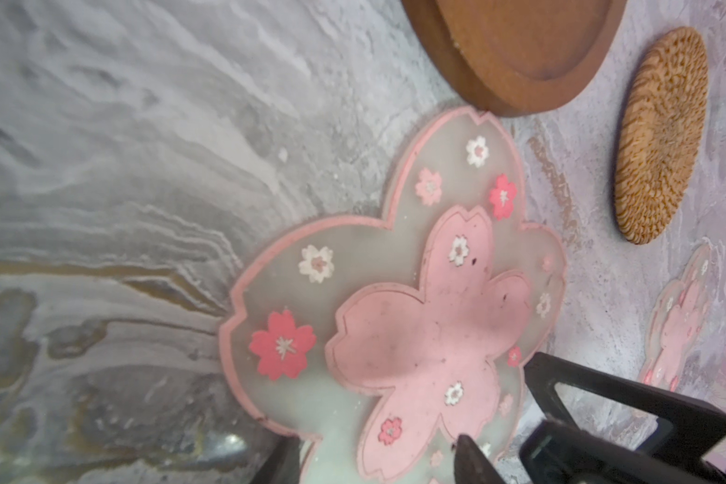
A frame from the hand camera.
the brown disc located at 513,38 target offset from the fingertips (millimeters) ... 44 right, then 105 up, then 55 forward
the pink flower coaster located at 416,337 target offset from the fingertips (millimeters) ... 15 right, then 19 up, then 28 forward
